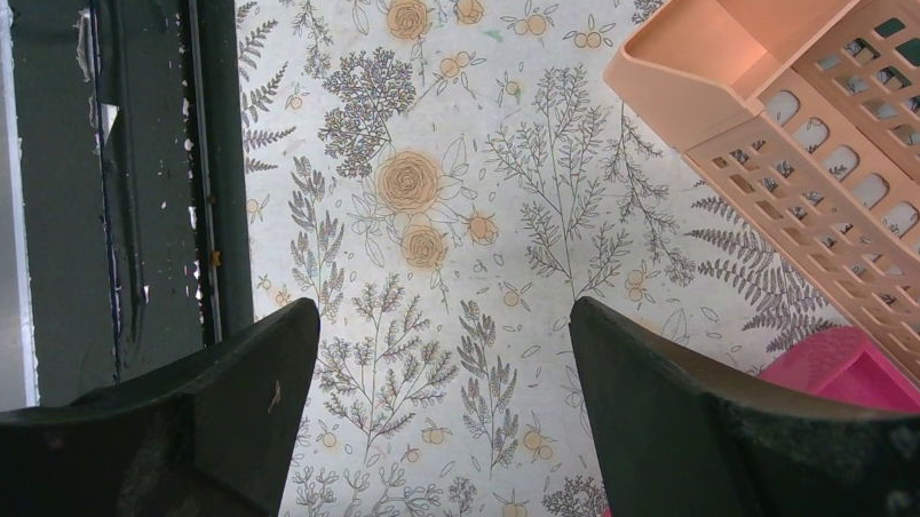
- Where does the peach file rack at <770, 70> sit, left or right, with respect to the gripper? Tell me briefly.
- I'm going with right.
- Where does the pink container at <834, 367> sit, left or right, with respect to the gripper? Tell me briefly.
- I'm going with right.
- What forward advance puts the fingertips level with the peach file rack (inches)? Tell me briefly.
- Approximately 5.0 inches.
